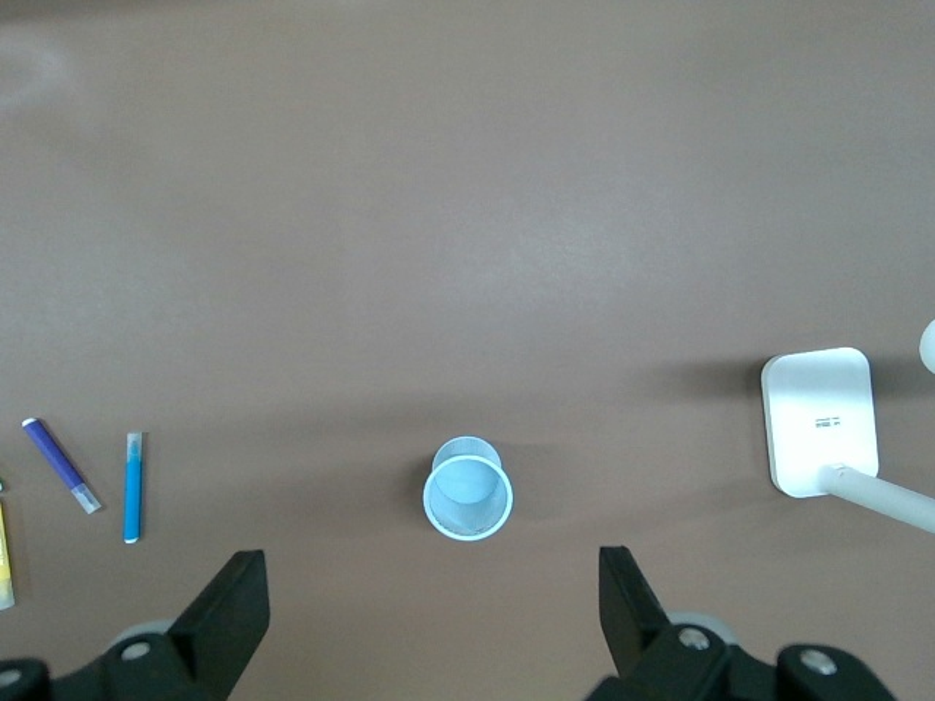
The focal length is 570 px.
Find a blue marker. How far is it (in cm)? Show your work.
Location: (135, 438)
Edges: (131, 542), (135, 433)
Apparent size = √((135 - 131)² + (542 - 433)²) = 109 px
True size ≈ 13.1 cm
Distance = focal length × true size / apparent size = 570 × 13.1 / 109 = 68.5 cm
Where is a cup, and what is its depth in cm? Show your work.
Location: (469, 489)
Edges: (468, 437), (468, 539)
Apparent size = 539 - 437 = 102 px
True size ≈ 11.7 cm
Distance = focal length × true size / apparent size = 570 × 11.7 / 102 = 65.4 cm
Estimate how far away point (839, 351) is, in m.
0.65
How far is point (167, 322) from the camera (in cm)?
66.2
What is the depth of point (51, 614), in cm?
68.6
